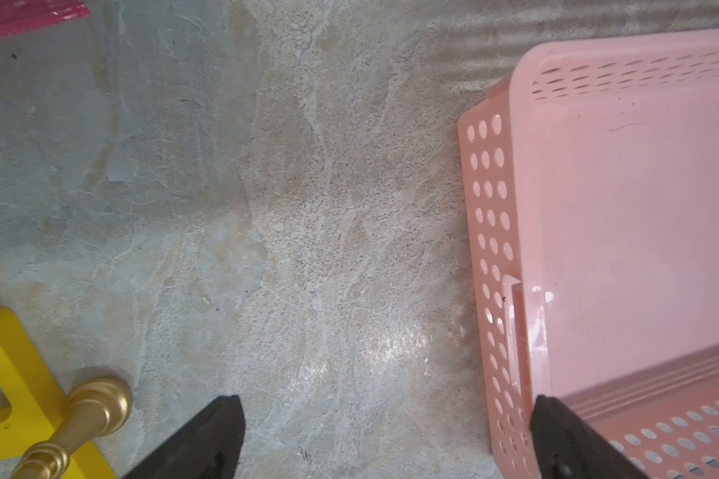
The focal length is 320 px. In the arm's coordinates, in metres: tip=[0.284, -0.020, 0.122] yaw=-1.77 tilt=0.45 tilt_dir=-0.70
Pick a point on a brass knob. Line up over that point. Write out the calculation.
Brass knob: at (98, 404)
Where the gripper would land: (348, 294)
Gap right in the picture ≈ -0.132 m
Gap up in the picture ≈ -0.043 m
Picture right, in the arm's axes = (cos(yaw), sin(yaw)) = (cos(-1.77), sin(-1.77)) = (-0.198, -0.980)
Picture up, in the arm's axes = (-sin(yaw), cos(yaw)) = (0.980, -0.198)
Move = gap right * picture right + gap up * picture up = -0.132 * (-0.198, -0.980) + (-0.043) * (0.980, -0.198) = (-0.016, 0.138) m
Target = tip + move = (0.284, -0.020) + (-0.016, 0.138) = (0.268, 0.118) m
Distance to move = sqrt((-0.016)^2 + 0.138^2) = 0.139 m
Lined up before moving (within 0.02 m)? 0.139 >= 0.02, so no
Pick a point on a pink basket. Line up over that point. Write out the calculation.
Pink basket: at (660, 165)
Where the gripper would land: (348, 294)
Gap right in the picture ≈ 0.232 m
Gap up in the picture ≈ 0.079 m
Picture right, in the arm's axes = (cos(yaw), sin(yaw)) = (cos(-1.77), sin(-1.77)) = (-0.198, -0.980)
Picture up, in the arm's axes = (-sin(yaw), cos(yaw)) = (0.980, -0.198)
Move = gap right * picture right + gap up * picture up = 0.232 * (-0.198, -0.980) + 0.079 * (0.980, -0.198) = (0.031, -0.243) m
Target = tip + move = (0.284, -0.020) + (0.031, -0.243) = (0.315, -0.263) m
Distance to move = sqrt(0.031^2 + (-0.243)^2) = 0.245 m
Lined up before moving (within 0.02 m)? 0.245 >= 0.02, so no
